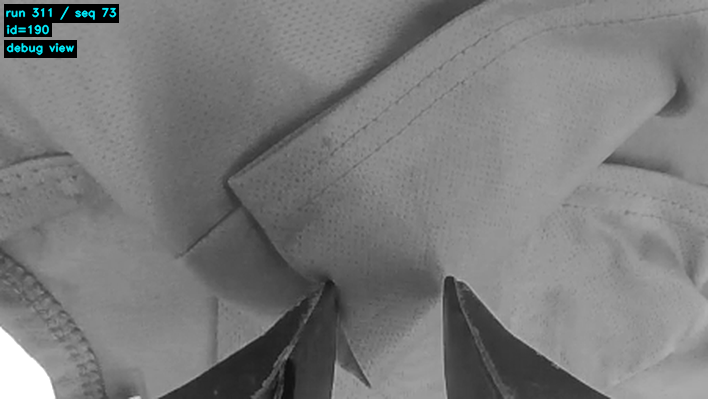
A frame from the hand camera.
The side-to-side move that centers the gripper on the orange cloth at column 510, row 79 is 0.030 meters right.
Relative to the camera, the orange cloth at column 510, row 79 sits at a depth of 0.148 meters.
